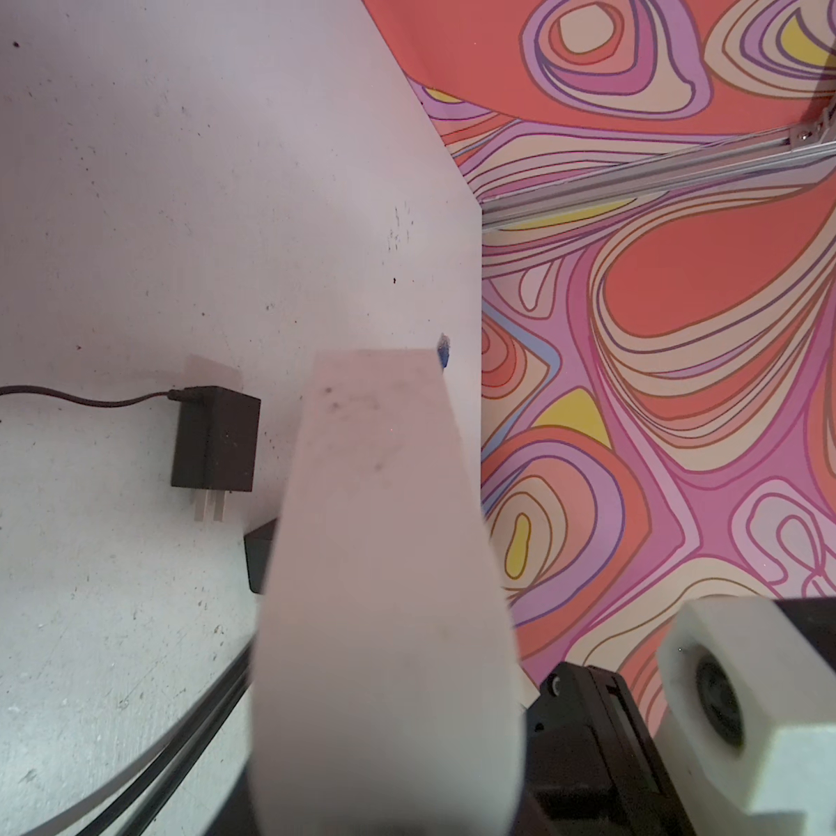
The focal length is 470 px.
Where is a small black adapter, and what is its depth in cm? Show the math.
Location: (219, 413)
Opposite edges: (176, 437), (257, 439)
Size in the image = √((257 - 176)² + (439 - 437)²) = 81 px
True size ≈ 4.1 cm
Distance = focal length · true size / size in the image = 470 · 4.1 / 81 = 23.8 cm
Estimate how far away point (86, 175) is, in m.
0.20
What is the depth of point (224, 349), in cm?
27.3
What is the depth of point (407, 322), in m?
0.50
